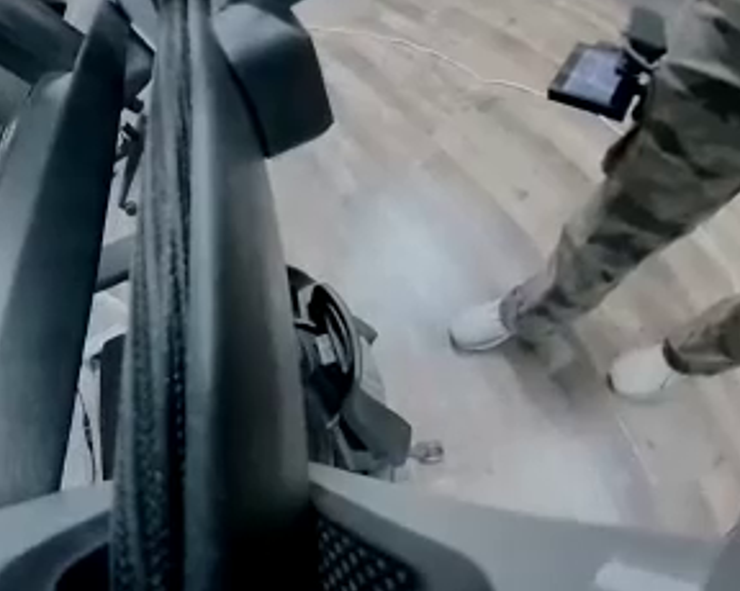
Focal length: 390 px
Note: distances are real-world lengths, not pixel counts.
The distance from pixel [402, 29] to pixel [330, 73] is 0.39 m.
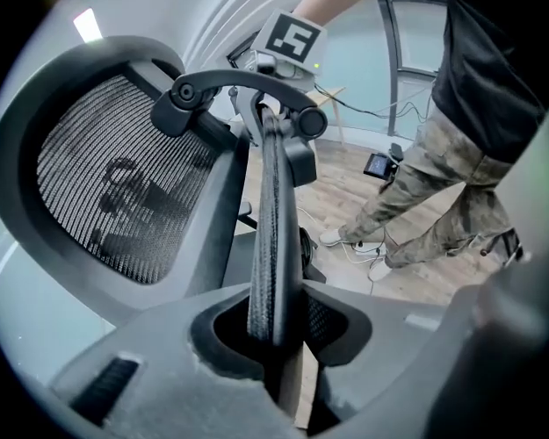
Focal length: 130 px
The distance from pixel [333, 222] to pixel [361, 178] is 0.59 m.
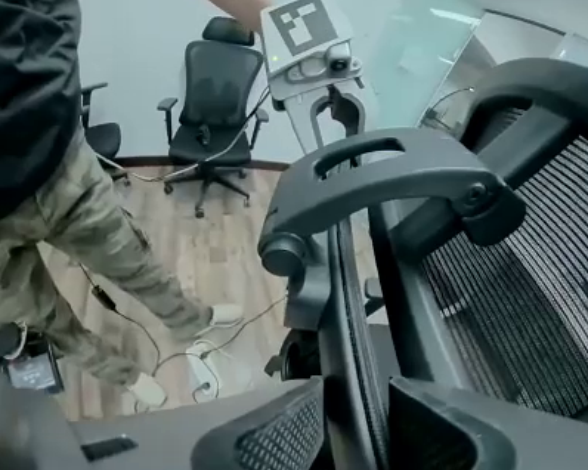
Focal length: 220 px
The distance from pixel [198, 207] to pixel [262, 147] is 0.85 m.
